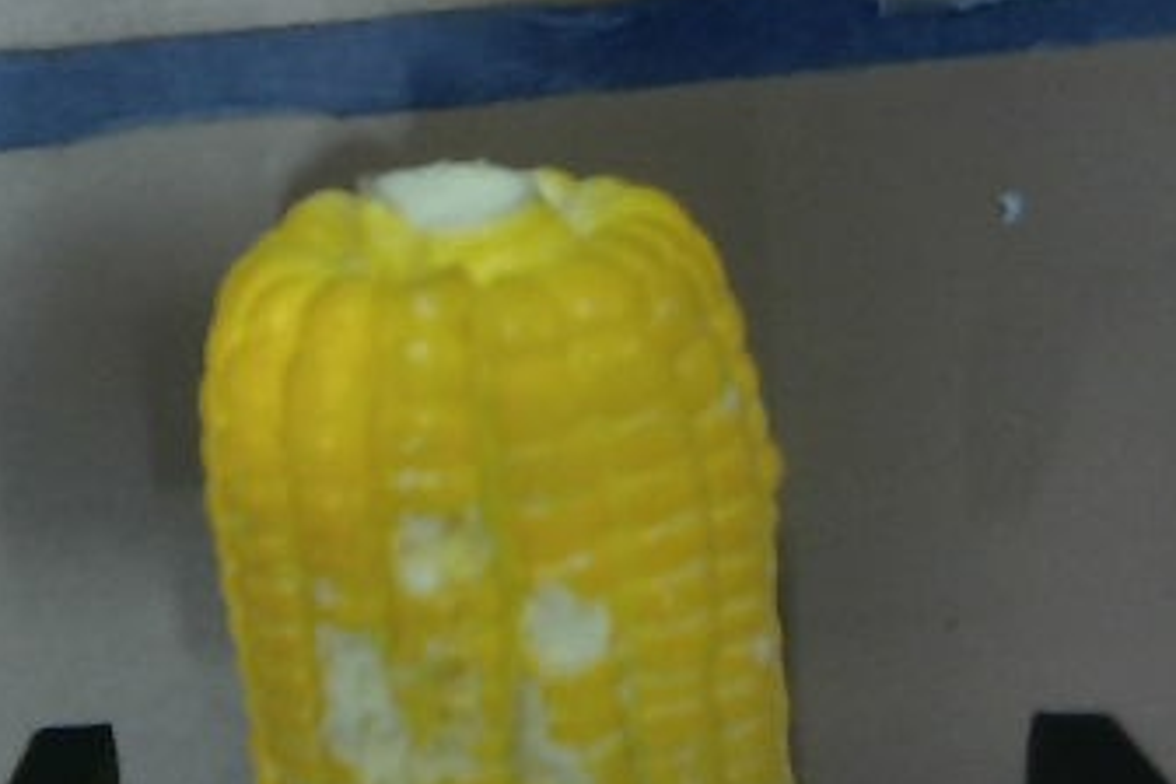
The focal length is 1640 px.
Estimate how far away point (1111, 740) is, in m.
0.136
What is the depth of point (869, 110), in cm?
17.2
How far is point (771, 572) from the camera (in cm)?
14.9
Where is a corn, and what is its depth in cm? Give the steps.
Location: (491, 456)
Opposite edges: (228, 618), (770, 586)
Span in pixels = sqrt((770 - 228)^2 + (618 - 586)^2) = 543 px
True span ≈ 4.8 cm
Distance from the camera = focal length * true span / span in pixels = 1640 * 4.8 / 543 = 14.5 cm
